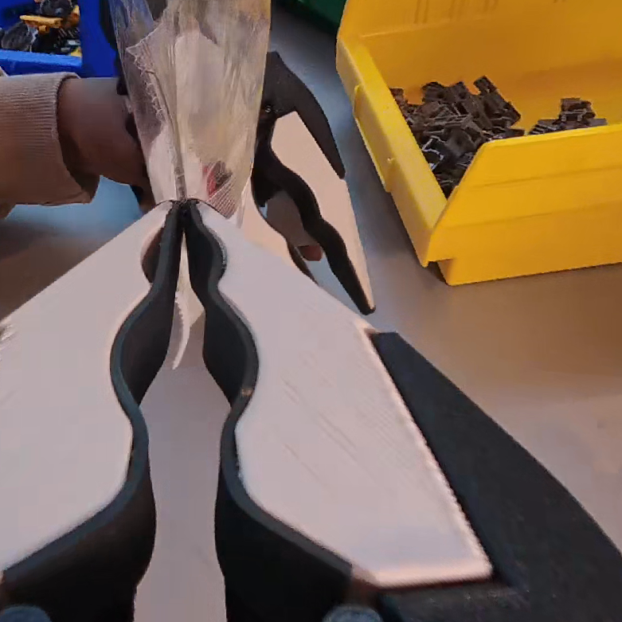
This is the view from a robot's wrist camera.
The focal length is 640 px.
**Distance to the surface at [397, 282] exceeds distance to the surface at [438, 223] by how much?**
about 0.056 m

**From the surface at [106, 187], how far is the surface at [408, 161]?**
about 0.203 m

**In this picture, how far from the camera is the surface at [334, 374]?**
about 0.091 m

